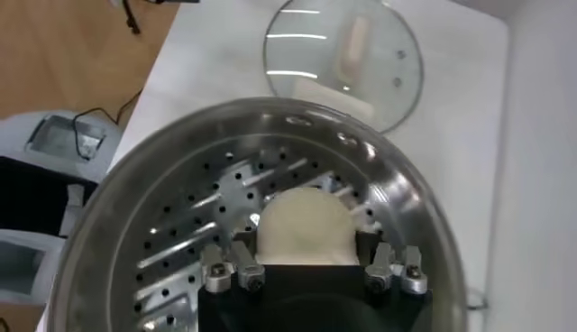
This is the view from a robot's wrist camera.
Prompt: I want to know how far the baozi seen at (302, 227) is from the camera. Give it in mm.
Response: Maybe 216 mm.

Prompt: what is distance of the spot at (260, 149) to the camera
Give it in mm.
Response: 299 mm, roughly.

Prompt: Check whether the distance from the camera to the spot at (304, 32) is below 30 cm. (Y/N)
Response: N

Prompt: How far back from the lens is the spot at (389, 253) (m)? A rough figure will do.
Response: Roughly 0.17 m from the viewpoint.

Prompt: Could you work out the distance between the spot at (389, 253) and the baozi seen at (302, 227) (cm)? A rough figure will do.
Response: My estimate is 7 cm.

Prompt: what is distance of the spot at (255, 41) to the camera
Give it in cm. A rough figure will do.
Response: The camera is 50 cm from the spot at (255, 41).

